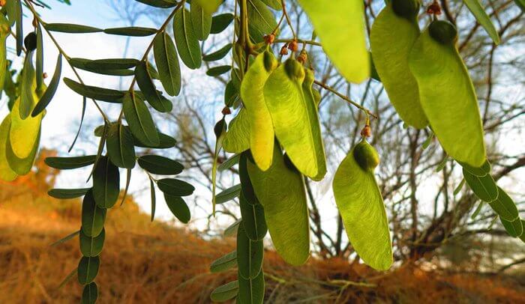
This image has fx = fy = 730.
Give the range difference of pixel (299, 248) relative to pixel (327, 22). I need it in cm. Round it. 7
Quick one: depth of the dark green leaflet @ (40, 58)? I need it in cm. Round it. 38
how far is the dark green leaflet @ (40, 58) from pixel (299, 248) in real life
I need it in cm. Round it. 19
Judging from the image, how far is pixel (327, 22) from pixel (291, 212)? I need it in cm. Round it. 10
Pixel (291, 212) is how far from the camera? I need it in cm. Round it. 27
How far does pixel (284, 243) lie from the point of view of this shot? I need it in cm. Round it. 27
